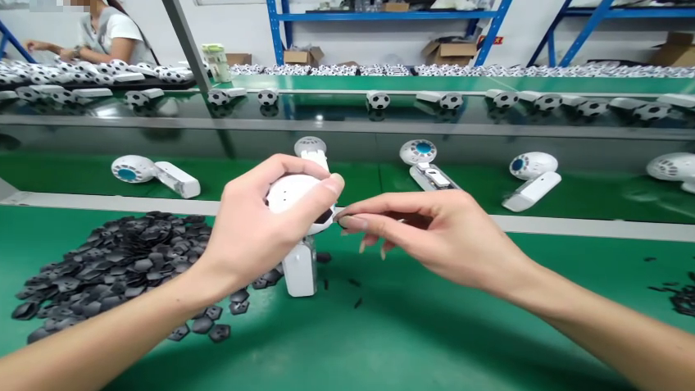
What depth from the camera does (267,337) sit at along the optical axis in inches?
9.34

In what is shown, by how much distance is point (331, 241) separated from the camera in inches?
13.02

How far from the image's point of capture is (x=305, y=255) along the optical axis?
218mm

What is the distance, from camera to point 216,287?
0.506ft

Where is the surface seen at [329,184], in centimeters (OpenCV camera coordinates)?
(-1.3, -1.0, 17.5)

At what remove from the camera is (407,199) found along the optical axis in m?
0.183

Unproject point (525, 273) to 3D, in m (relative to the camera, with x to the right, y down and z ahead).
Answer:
(0.105, 0.061, 0.162)

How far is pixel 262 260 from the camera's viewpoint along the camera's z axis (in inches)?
6.07

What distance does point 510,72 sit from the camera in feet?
7.187

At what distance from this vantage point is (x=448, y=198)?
0.568ft

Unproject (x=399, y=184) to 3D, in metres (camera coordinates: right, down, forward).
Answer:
(0.107, -0.030, 0.543)

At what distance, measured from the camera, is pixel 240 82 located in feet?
12.780
